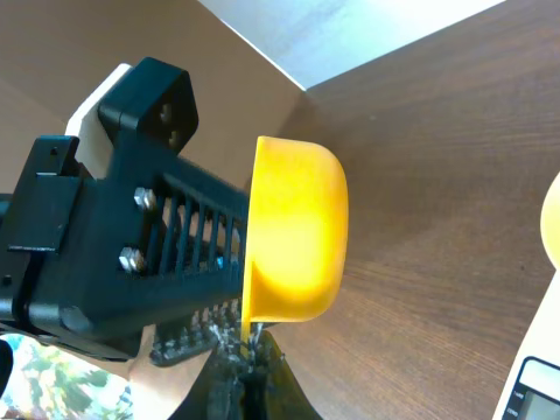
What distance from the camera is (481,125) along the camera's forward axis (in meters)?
0.411

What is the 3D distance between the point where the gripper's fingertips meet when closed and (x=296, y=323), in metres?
0.380

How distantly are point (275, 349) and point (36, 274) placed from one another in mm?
72

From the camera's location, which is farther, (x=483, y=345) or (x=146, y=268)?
(x=483, y=345)

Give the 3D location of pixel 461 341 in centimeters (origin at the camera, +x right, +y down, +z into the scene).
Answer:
(13.6, 9.9, 29.4)

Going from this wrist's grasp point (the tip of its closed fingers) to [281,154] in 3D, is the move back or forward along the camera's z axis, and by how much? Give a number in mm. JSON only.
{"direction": "forward", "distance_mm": 19}

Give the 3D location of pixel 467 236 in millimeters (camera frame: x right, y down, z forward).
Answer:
(164, 23, 345)

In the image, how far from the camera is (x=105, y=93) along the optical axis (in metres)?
0.161

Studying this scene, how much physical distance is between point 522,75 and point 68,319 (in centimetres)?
46.7

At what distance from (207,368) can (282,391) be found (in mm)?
16

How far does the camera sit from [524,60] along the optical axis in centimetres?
41.8

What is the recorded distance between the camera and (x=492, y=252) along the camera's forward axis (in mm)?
317

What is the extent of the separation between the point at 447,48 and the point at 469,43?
0.124 ft

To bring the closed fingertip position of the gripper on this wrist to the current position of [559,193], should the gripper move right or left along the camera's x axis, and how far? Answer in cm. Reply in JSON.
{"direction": "right", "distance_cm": 15.6}

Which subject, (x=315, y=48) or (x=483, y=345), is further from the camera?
(x=315, y=48)

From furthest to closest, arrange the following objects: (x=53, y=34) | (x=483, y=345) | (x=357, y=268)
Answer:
1. (x=53, y=34)
2. (x=357, y=268)
3. (x=483, y=345)

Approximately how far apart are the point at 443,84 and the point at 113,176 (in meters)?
0.494

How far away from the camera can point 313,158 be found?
115 mm

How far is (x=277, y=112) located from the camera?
3.096ft

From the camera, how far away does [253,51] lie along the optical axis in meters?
0.921

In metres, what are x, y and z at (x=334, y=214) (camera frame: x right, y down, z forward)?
(0.015, 0.001, 0.108)

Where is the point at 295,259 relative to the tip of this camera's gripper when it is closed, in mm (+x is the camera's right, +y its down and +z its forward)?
(11, -21, 8)

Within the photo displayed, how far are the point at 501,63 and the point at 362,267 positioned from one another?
27.9cm

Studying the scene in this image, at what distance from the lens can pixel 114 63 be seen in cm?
79.1

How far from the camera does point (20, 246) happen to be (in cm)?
10.3

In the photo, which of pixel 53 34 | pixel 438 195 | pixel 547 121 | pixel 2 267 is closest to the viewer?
pixel 2 267

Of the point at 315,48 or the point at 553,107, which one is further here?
the point at 315,48
